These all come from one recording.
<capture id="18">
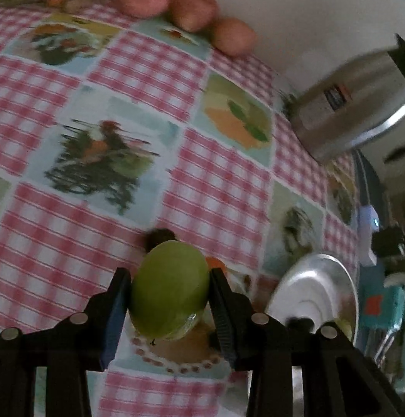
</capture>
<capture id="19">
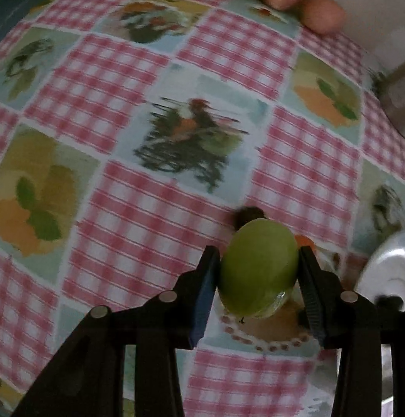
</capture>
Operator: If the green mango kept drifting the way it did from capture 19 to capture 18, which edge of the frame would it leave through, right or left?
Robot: left
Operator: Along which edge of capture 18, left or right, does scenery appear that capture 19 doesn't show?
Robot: right
